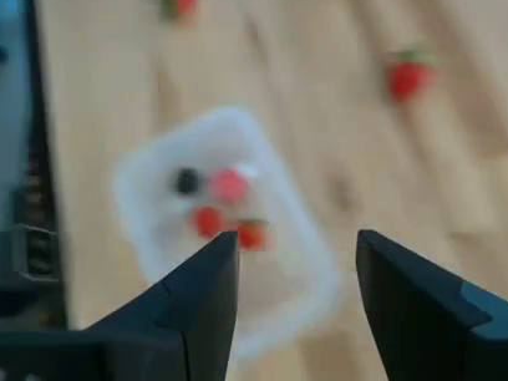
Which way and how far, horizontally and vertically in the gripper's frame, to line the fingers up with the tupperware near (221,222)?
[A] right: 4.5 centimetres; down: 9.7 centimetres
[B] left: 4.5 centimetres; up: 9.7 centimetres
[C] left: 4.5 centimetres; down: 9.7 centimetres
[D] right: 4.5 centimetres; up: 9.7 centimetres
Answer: C
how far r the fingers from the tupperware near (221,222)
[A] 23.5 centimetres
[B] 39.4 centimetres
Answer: A
